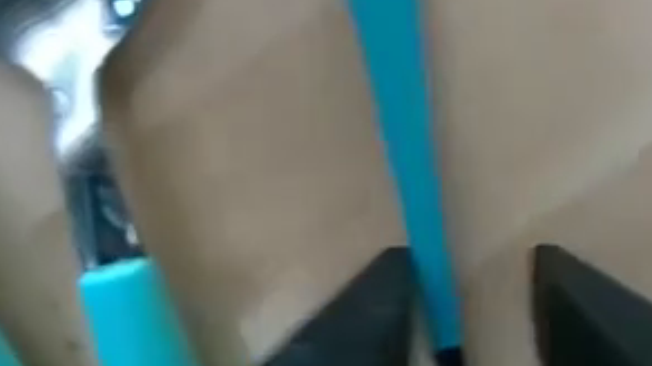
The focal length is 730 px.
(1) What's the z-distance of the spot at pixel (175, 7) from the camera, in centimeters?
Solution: That's 9.8 cm.
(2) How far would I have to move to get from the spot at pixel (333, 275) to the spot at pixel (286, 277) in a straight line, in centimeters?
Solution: My estimate is 0.7 cm.
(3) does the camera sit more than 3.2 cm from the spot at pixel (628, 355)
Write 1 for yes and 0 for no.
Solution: 1
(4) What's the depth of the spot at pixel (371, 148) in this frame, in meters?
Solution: That's 0.100 m.
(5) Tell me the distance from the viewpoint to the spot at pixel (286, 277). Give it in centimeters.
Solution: The depth is 10.7 cm.
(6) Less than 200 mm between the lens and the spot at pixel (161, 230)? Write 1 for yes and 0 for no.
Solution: 1
